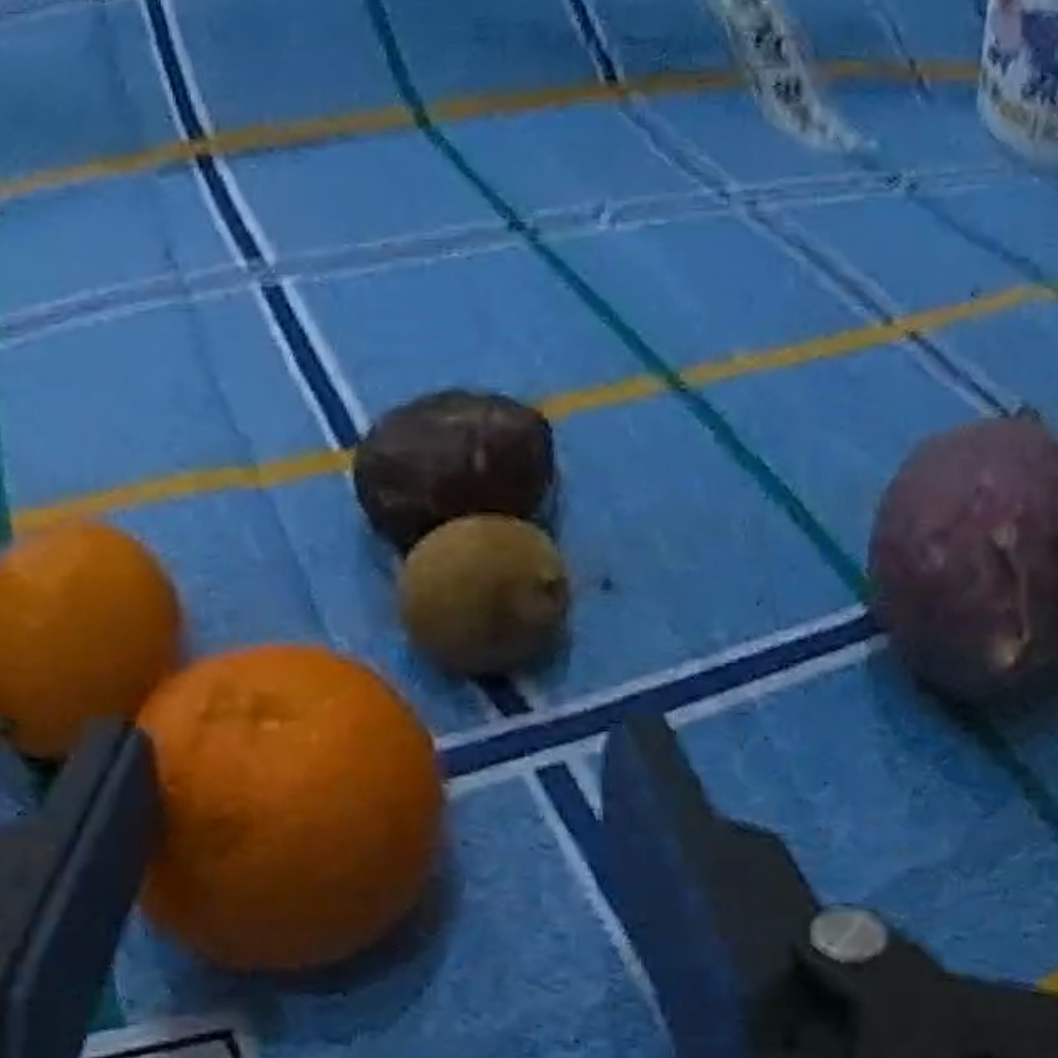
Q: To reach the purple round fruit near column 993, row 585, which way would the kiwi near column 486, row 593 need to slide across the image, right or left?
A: right
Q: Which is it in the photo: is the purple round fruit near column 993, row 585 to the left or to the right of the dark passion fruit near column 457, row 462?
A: right
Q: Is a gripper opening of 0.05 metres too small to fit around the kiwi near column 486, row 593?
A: no
